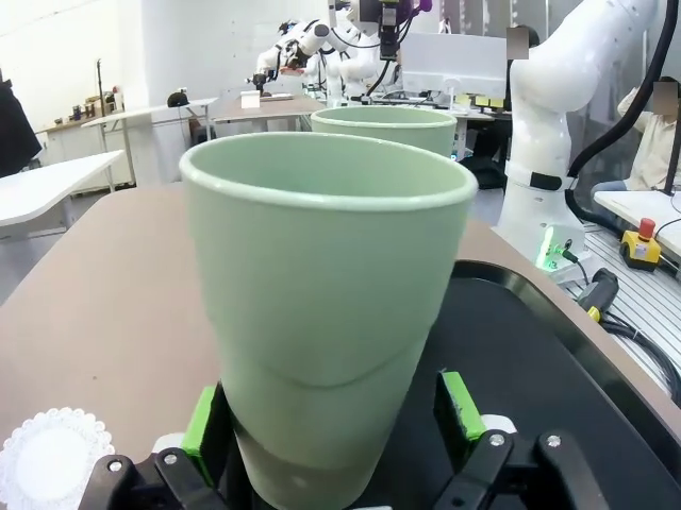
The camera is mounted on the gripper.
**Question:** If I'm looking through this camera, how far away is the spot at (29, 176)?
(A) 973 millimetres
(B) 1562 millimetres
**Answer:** A

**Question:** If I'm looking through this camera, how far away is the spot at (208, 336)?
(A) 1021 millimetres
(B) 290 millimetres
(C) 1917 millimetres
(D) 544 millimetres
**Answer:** B

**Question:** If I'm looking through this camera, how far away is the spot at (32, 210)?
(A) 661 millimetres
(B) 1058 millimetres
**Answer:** A

